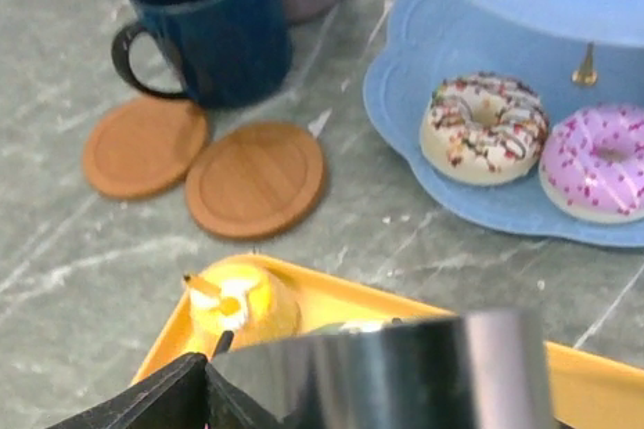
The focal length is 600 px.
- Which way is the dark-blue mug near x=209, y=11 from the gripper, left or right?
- Left, I think.
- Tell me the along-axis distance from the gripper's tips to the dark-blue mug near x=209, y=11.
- Approximately 10.3 inches.
